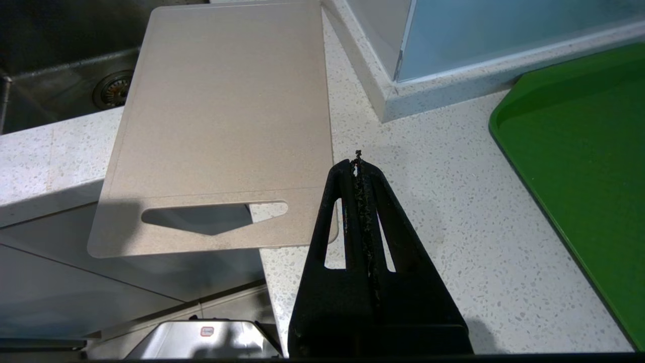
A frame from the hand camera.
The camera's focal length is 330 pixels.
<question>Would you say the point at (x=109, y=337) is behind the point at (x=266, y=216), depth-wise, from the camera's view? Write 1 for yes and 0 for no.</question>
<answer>1</answer>
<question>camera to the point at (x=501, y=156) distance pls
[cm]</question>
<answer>It's roughly 35.8 centimeters from the lens.</answer>
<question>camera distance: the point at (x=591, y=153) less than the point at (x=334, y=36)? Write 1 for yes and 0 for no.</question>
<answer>1</answer>
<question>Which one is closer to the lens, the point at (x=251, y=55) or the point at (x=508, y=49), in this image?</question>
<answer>The point at (x=508, y=49) is closer.</answer>
